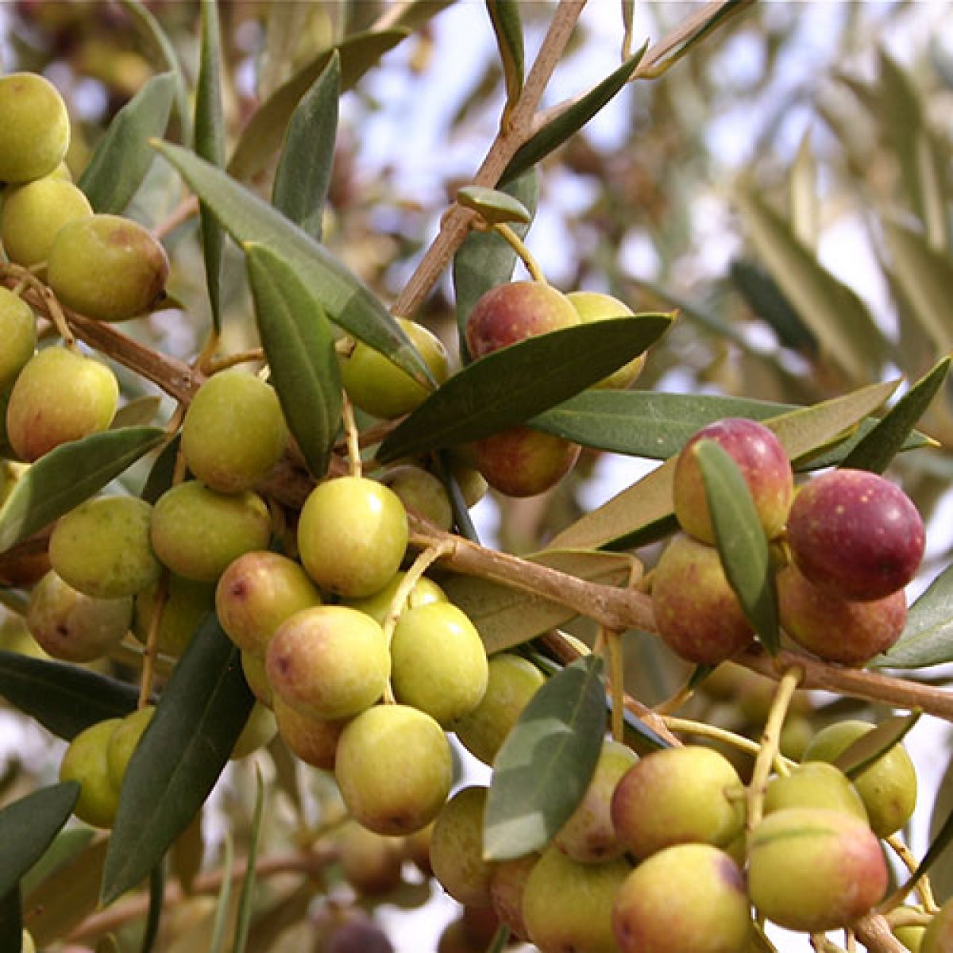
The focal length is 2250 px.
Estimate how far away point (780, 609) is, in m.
0.318
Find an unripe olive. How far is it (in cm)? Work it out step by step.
Pixel: (815, 869)
Edges: (749, 861), (886, 878)
Apparent span = √((886 − 749)² + (878 − 861)²) = 138 px
Real span ≈ 1.8 cm
Distance = focal length × real span / apparent span = 2250 × 1.8 / 138 = 29.3 cm
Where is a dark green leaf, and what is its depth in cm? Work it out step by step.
Pixel: (520, 383)
Edges: (377, 454), (669, 318)
Apparent span = √((669 − 377)² + (454 − 318)²) = 322 px
Real span ≈ 4.9 cm
Distance = focal length × real span / apparent span = 2250 × 4.9 / 322 = 34.2 cm
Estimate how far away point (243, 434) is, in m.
0.340
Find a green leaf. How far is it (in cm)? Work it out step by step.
Pixel: (658, 481)
Edges: (549, 547), (896, 384)
Apparent span = √((896 − 549)² + (547 − 384)²) = 383 px
Real span ≈ 6.0 cm
Distance = focal length × real span / apparent span = 2250 × 6.0 / 383 = 35.2 cm
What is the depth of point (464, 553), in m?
0.346
